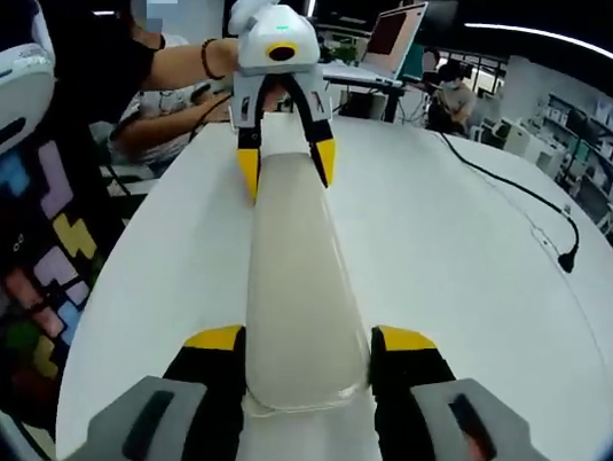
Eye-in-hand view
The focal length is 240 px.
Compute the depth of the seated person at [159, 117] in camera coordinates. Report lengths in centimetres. Roughly 53.1 cm.
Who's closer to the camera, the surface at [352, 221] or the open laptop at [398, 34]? Closer: the surface at [352, 221]
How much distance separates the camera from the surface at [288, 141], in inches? Depth: 15.9 in.
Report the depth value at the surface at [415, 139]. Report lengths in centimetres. The camera is 50.6 cm from the surface at [415, 139].
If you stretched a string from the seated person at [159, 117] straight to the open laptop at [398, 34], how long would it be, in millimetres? It's about 701 mm.
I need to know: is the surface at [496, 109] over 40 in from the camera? yes
